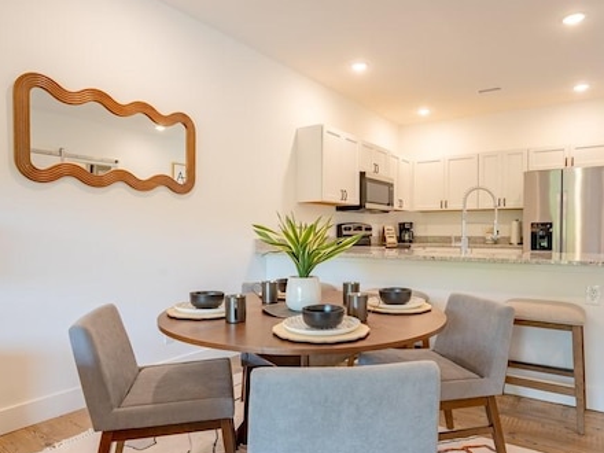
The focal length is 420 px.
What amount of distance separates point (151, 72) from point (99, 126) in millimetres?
577

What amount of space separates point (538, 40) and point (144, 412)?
3753 mm

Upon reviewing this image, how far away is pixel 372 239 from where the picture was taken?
5336 millimetres

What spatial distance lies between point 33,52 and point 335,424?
2.49m

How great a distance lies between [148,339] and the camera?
2.92 metres

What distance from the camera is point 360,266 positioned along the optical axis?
319 centimetres

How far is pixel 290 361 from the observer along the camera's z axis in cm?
170

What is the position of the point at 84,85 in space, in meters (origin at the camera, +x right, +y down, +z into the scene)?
(-1.28, -0.83, 2.59)

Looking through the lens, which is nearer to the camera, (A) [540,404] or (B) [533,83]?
(A) [540,404]

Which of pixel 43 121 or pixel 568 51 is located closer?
pixel 43 121

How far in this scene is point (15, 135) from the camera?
2.28 metres

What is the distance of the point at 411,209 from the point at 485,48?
263 centimetres

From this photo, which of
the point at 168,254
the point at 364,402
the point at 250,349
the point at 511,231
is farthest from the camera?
the point at 511,231

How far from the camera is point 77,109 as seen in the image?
256 centimetres

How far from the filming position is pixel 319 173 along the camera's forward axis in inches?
159

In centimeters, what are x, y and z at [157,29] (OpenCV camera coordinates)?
(-99, -134, 300)

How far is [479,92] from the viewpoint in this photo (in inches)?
182

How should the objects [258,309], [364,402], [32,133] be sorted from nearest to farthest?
[364,402]
[258,309]
[32,133]

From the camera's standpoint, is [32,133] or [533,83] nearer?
[32,133]

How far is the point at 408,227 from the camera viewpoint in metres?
5.95

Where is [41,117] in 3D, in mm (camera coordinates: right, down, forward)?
(-1417, -590, 2394)

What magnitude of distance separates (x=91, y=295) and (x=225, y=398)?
1.51 meters

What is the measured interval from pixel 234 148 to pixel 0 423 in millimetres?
2352
